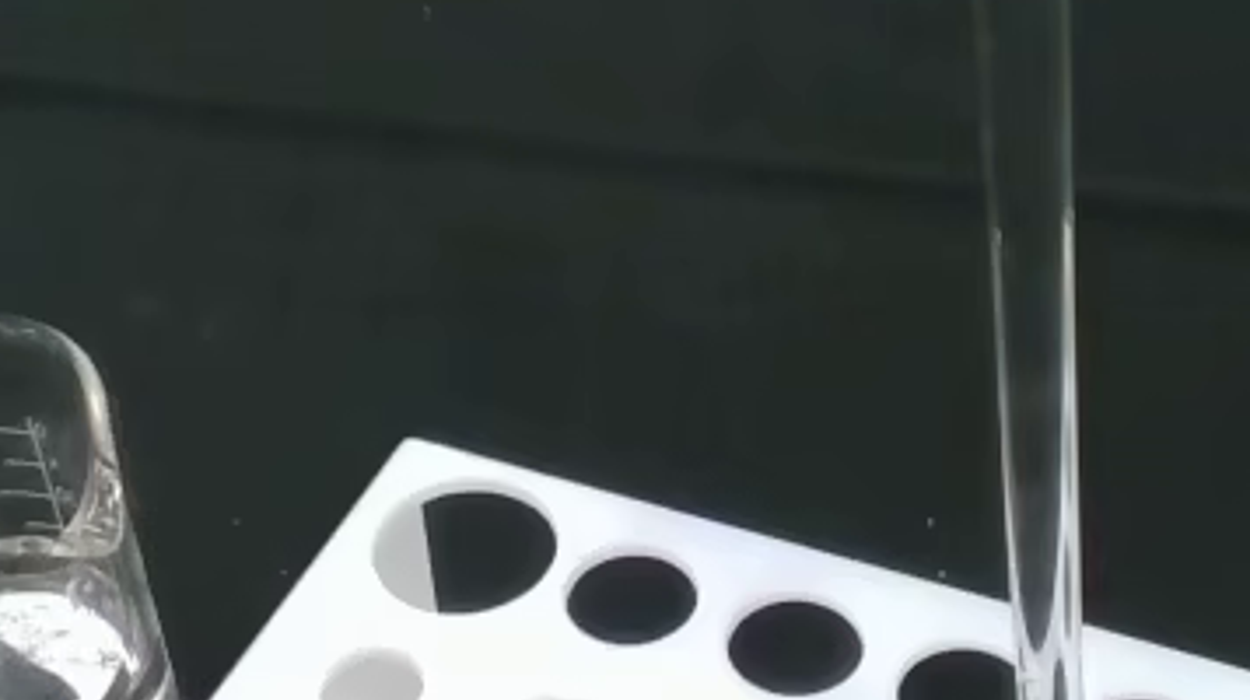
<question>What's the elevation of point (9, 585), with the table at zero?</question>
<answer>It's 8.6 centimetres up.</answer>
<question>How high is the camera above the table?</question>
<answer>The camera is at 35.2 centimetres.</answer>
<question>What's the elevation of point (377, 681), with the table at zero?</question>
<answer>Its height is 8.5 centimetres.</answer>
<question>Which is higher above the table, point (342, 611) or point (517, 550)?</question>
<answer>Point (342, 611) is higher.</answer>
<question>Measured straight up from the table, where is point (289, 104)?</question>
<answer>Its height is 0.0 centimetres.</answer>
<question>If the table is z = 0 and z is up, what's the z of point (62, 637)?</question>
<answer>It's 6.5 centimetres up.</answer>
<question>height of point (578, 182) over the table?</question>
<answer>It's 0.0 centimetres up.</answer>
